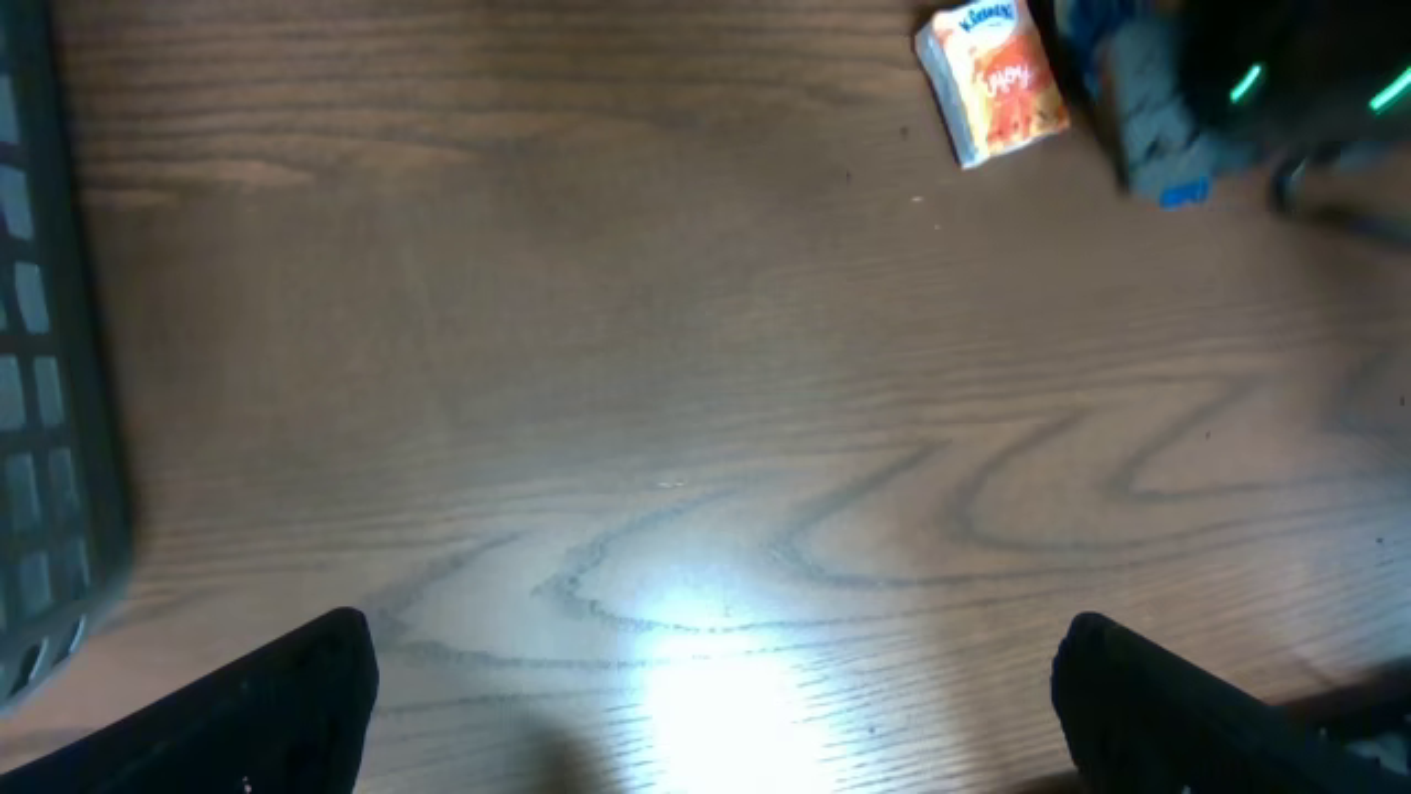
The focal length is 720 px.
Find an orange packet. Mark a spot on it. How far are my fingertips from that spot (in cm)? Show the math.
Where the fingertips would meet: at (702, 654), depth ~ 9.5 cm
Orange packet: at (977, 43), depth ~ 34.1 cm
Forward = object depth - fingertip depth = 34.1 - 9.5 = 24.6 cm
Right of the fingertips ~ 12.9 cm
Down from the fingertips ~ -20.5 cm
Total distance = sqrt(forward**2 + right**2 + down**2) = sqrt(24.6**2 + 12.9**2 + (-20.5)**2) = 34.5 cm
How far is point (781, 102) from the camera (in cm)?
35.9
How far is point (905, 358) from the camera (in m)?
0.37
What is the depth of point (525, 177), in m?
0.34
